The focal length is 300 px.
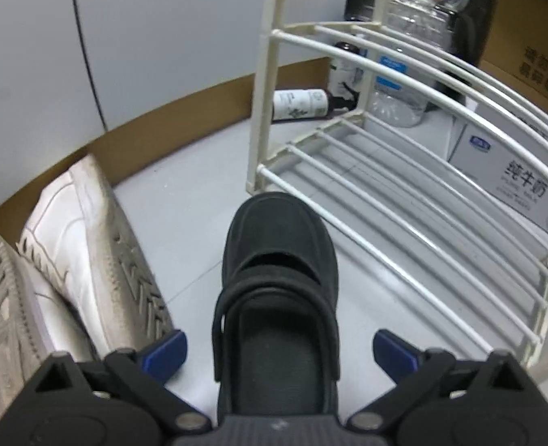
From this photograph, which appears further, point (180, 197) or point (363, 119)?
point (363, 119)

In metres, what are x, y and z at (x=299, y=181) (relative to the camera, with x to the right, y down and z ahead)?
(0.036, -0.059, 0.425)

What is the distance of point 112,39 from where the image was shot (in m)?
0.263

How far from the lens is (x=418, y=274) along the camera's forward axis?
331 millimetres

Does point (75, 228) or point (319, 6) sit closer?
point (75, 228)

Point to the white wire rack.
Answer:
[404, 202]

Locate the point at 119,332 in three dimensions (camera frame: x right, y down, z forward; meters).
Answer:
(-0.106, 0.071, 0.175)

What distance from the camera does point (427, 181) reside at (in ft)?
1.478

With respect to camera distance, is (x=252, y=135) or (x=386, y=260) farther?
(x=252, y=135)

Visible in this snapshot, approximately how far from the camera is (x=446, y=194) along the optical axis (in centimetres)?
43.4

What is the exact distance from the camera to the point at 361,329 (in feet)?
0.931

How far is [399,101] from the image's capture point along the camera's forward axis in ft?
1.884

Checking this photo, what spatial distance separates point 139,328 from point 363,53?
0.570 meters

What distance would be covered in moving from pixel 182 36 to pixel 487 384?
17.13 inches

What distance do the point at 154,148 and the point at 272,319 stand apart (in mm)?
331

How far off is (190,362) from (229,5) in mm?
447

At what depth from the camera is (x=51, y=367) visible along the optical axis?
68mm

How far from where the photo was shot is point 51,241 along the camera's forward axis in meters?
0.228
